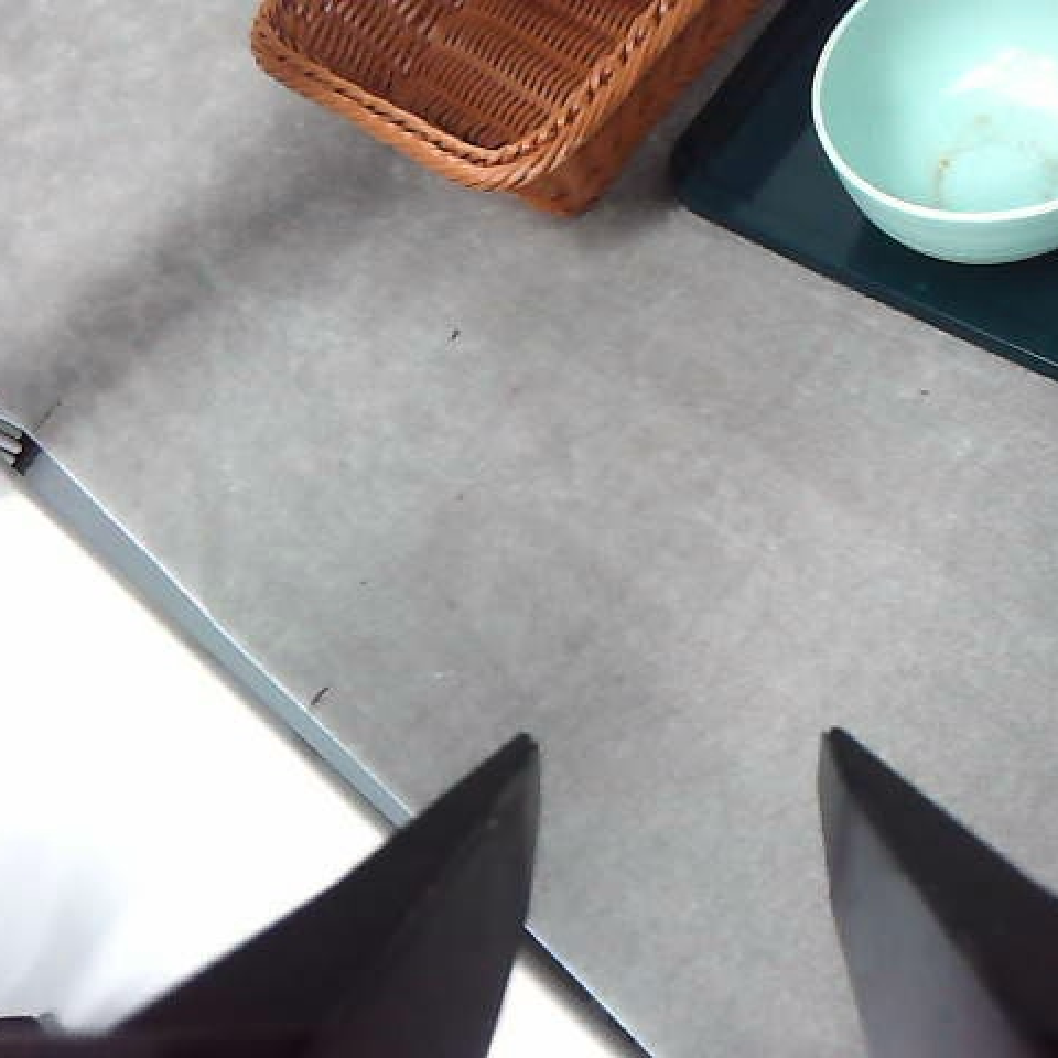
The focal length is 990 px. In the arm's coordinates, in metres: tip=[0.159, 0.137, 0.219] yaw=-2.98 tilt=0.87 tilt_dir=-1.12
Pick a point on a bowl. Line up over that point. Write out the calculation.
Bowl: at (1006, 120)
Going straight down, the gripper lands at: (884, 909)
Offset right in the picture ≈ 0.072 m
Offset up in the picture ≈ 0.277 m
Picture right, in the arm's axes = (cos(yaw), sin(yaw)) = (cos(-2.98), sin(-2.98)) = (-0.987, -0.161)
Picture up, in the arm's axes = (-sin(yaw), cos(yaw)) = (0.161, -0.987)
Move = offset right * picture right + offset up * picture up = 0.072 * (-0.987, -0.161) + 0.277 * (0.161, -0.987) = (-0.026, -0.285) m
Goal = tip + move = (0.159, 0.137) + (-0.026, -0.285) = (0.133, -0.148) m
Length of the move = sqrt((-0.026)^2 + (-0.285)^2) = 0.286 m
Lined up before moving (within 0.02 m)? 0.286 >= 0.02, so no
